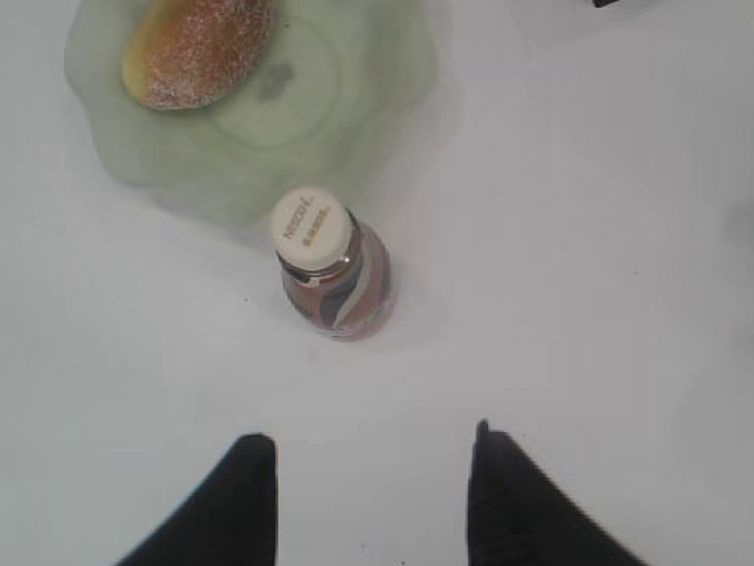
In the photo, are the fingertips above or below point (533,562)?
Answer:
above
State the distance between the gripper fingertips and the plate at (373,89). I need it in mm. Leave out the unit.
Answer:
384
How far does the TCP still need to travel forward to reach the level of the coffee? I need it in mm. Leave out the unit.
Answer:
184
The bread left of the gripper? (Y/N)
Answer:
Y
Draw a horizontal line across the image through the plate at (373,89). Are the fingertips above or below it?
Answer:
below
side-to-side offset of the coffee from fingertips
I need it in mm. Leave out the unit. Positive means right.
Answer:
-15
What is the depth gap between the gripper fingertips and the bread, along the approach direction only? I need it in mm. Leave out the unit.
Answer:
352
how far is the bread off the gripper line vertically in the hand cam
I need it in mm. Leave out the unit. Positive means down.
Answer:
-60
